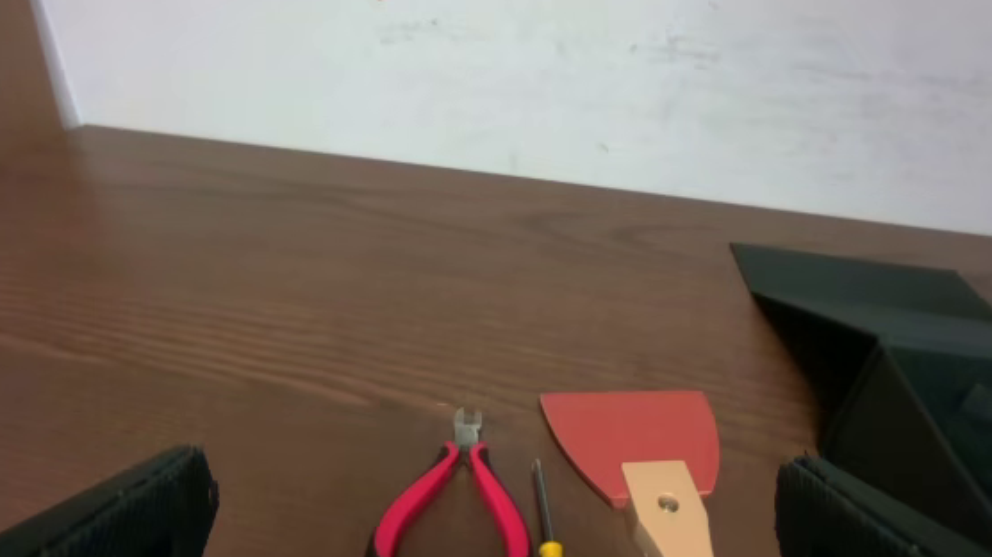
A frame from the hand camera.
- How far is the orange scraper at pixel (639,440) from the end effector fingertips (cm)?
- 23.2 centimeters
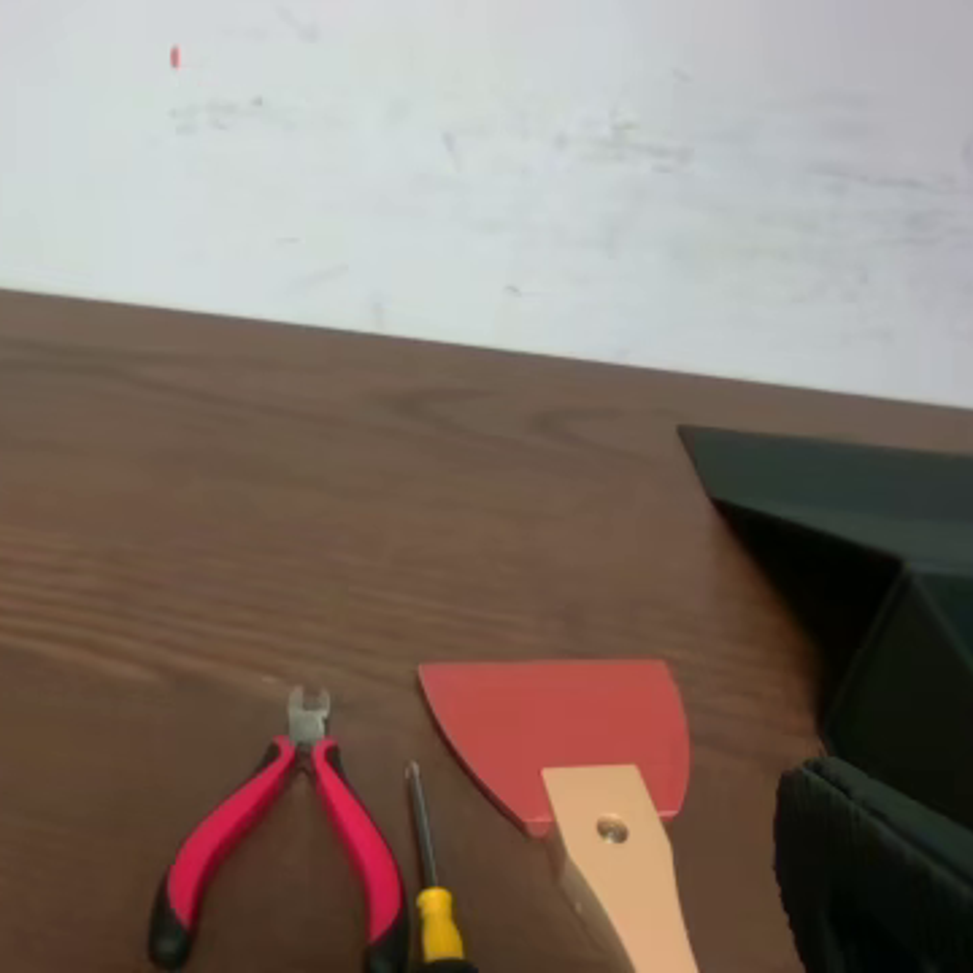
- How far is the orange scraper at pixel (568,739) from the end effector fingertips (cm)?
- 22.9 centimeters
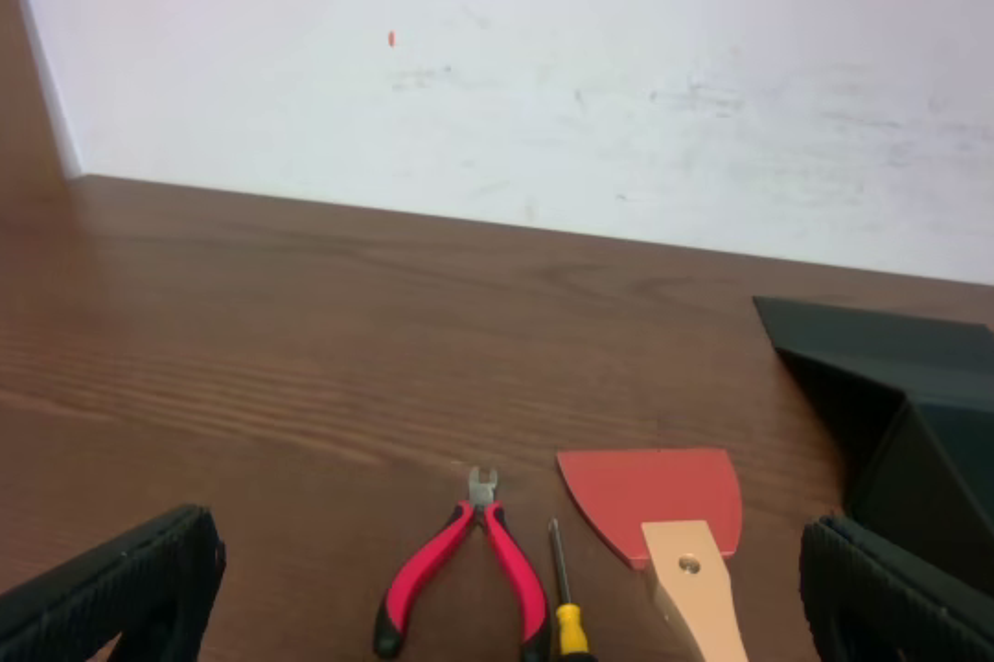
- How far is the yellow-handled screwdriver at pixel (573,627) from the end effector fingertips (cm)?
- 17.6 centimeters
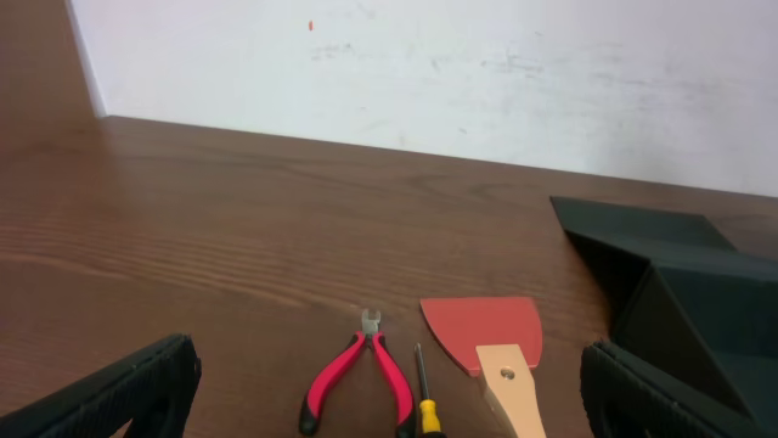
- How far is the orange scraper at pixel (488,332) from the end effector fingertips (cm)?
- 22.9 centimeters
